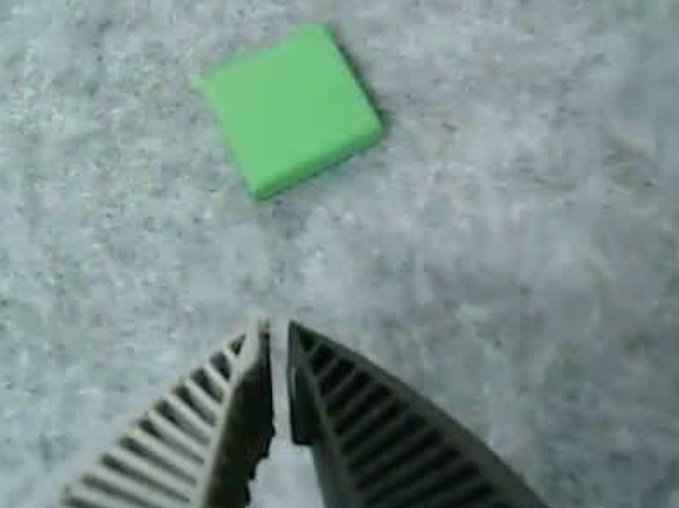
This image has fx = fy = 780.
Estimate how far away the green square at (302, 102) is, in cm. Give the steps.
True size ≈ 3.7 cm
Edges: (225, 141), (360, 74)
Size in the image = √((360 - 225)² + (141 - 74)²) = 151 px
Depth = focal length × true size / size in the image = 780 × 3.7 / 151 = 19.1 cm
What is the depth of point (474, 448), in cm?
9.9
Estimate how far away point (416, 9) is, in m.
0.205
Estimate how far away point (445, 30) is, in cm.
20.2
